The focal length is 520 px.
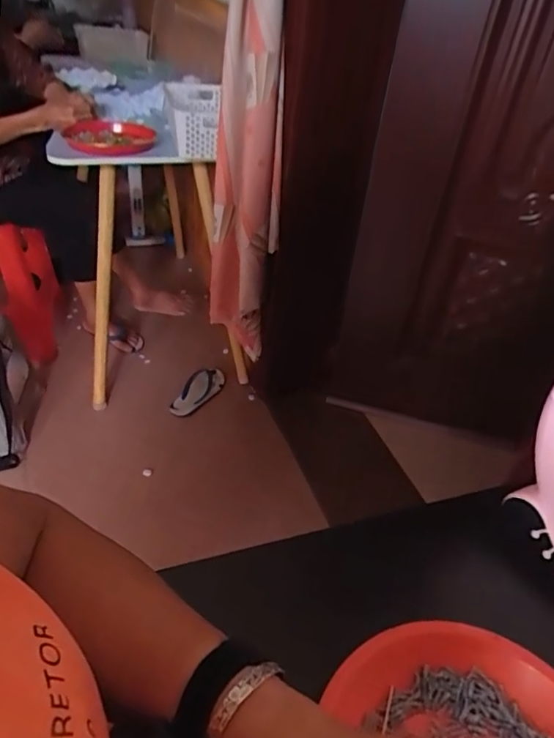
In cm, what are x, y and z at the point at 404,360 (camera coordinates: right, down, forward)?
(43.7, -2.9, 178.7)

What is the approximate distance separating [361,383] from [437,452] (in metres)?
0.441

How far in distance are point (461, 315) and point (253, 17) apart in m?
0.899

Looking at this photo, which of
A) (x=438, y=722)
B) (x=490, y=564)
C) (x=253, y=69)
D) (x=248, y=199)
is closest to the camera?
(x=438, y=722)

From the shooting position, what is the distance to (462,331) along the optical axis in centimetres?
149.5

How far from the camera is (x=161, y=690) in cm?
28.2

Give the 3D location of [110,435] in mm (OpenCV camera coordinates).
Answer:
(-577, 229, 1799)

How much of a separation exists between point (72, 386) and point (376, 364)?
1.098 metres

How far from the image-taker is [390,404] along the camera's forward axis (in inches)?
76.05

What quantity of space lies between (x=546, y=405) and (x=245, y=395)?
1310mm

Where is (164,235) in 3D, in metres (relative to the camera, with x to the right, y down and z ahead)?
(-0.493, -0.587, 2.283)

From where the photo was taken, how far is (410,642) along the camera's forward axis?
361mm

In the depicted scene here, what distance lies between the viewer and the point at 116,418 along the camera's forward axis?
1.782m

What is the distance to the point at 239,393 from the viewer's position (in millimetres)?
1698

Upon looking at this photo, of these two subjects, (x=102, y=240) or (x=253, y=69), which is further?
(x=102, y=240)

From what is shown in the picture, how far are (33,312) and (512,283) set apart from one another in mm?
1353

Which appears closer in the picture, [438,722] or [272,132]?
[438,722]

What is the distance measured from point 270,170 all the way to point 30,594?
1.063 metres

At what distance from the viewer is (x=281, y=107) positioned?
1100mm

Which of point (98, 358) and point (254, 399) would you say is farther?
point (254, 399)

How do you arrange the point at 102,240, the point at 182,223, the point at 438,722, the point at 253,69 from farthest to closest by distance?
the point at 182,223, the point at 102,240, the point at 253,69, the point at 438,722

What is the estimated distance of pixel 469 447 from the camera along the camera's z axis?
164.2 cm

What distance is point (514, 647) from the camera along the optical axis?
35.9 cm
